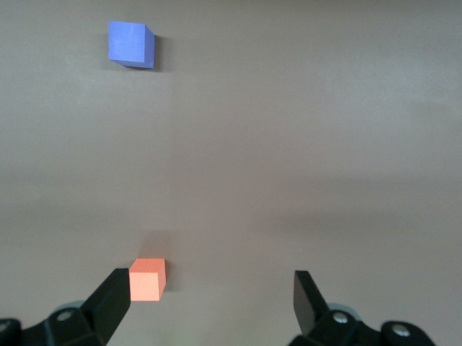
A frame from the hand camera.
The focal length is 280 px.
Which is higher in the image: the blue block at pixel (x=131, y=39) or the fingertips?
The blue block at pixel (x=131, y=39)

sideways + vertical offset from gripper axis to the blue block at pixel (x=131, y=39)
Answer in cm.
left by 15.3 and up by 24.6

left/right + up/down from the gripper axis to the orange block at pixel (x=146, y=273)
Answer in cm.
left by 15.4 and down by 17.8

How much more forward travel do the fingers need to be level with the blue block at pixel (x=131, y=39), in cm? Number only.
32.4

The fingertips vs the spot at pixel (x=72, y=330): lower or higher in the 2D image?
Higher

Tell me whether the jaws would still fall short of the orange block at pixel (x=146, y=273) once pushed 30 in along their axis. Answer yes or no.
No

